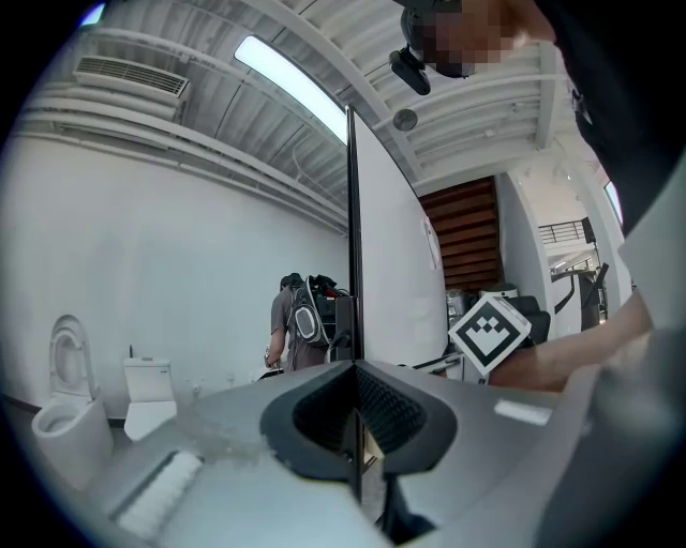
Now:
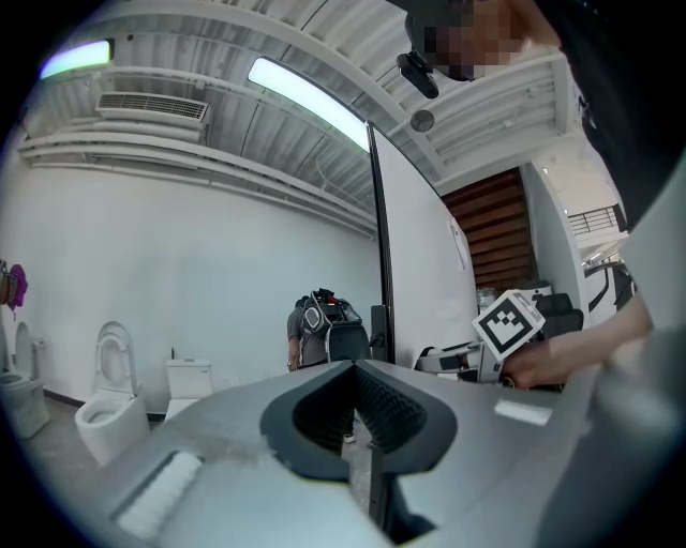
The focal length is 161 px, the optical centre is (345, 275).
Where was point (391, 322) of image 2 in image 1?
[360, 320]
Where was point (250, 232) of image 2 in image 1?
[216, 221]
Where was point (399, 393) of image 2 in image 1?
on the gripper
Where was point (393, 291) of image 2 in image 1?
[364, 287]
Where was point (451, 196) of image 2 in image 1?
[427, 198]
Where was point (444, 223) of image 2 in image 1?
[418, 222]
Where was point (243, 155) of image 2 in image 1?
[218, 138]
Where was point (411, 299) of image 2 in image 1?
[381, 295]
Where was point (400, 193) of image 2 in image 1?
[375, 181]
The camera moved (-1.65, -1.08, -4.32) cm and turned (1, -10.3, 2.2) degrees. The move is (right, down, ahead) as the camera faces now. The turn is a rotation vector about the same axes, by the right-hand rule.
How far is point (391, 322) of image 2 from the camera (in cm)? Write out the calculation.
Match in image 1: (360, 320)
Lens distortion: small
Corrected for the turn = (360, 320) rotated by (-1, 10.3, -2.2) degrees = (392, 323)
Parallax in x = 392 - 391 = 1 px, too small to triangulate
Depth ≈ 26.7 cm
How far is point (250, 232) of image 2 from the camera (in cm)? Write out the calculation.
Match in image 1: (216, 221)
Lens distortion: too large to triangulate
Depth ≈ 165.6 cm
